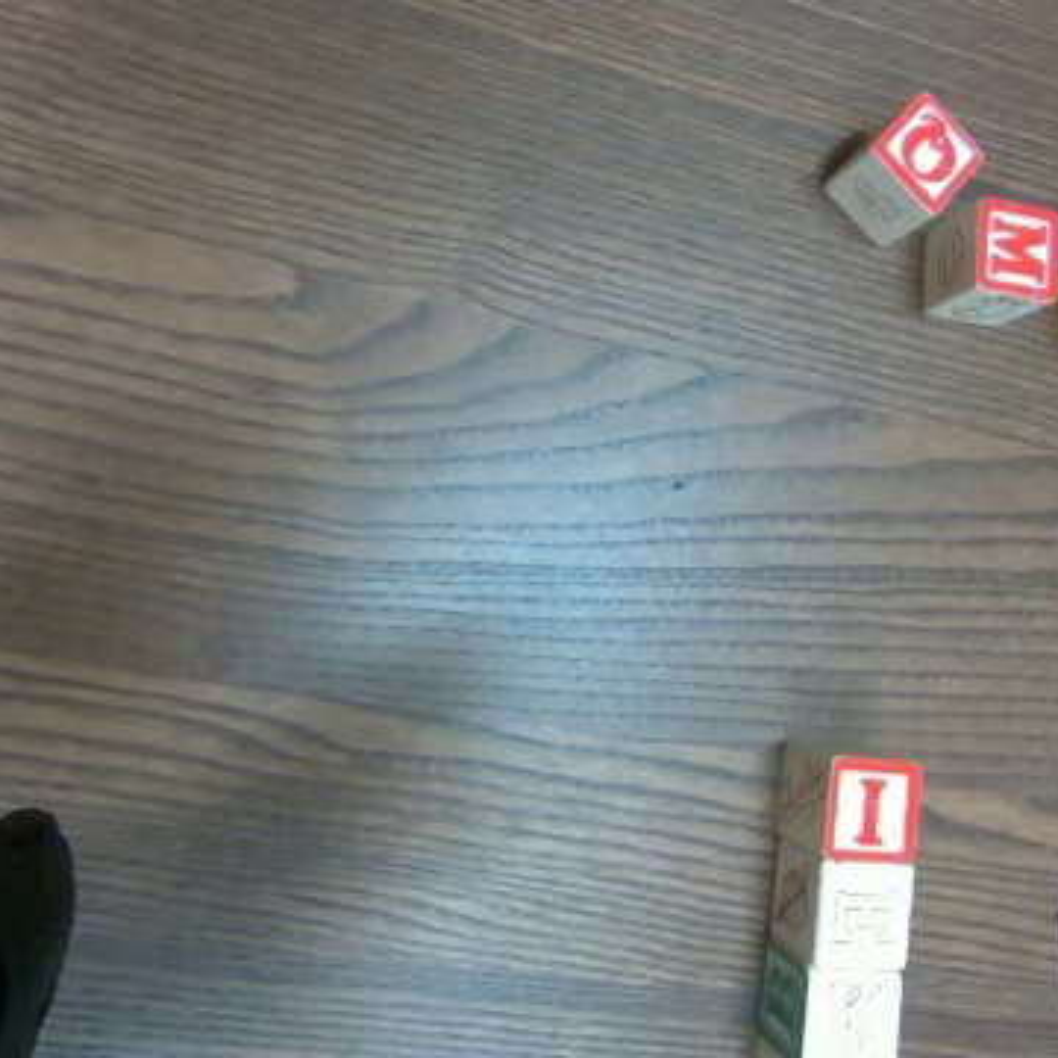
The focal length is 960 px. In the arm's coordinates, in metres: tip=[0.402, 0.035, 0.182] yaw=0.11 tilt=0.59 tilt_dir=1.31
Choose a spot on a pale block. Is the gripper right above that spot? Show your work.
Pale block: at (865, 912)
Going straight down, the gripper lands at: (399, 700)
Offset right in the picture ≈ 0.132 m
Offset up in the picture ≈ -0.060 m
Picture right, in the arm's axes = (cos(yaw), sin(yaw)) = (cos(0.11), sin(0.11)) = (0.994, 0.110)
Picture up, in the arm's axes = (-sin(yaw), cos(yaw)) = (-0.110, 0.994)
Move = offset right × picture right + offset up × picture up = 0.132 × (0.994, 0.110) + (-0.060) × (-0.110, 0.994) = (0.138, -0.045) m
New position = tip + move = (0.402, 0.035) + (0.138, -0.045) = (0.540, -0.010) m
Length of the move = √(0.138² + (-0.045)²) = 0.145 m
Lined up (within 0.02 m)? 0.145 ≥ 0.02, so no
